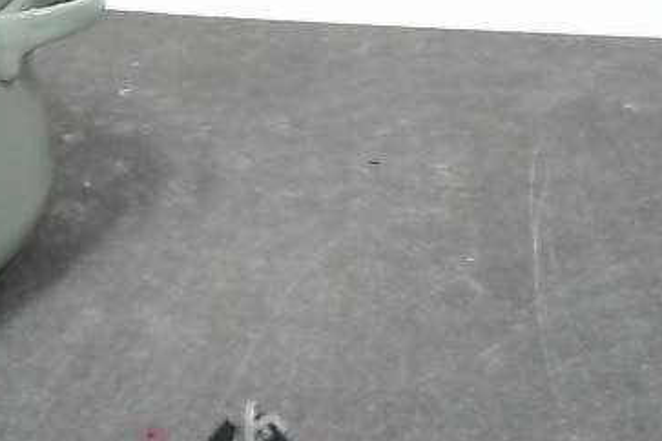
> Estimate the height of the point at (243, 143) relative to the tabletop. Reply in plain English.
Relative to the tabletop, the height of the point at (243, 143) is 0.0 inches.
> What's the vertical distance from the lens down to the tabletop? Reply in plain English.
The lens's height over the tabletop is 8.3 inches.
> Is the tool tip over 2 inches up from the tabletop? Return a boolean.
true
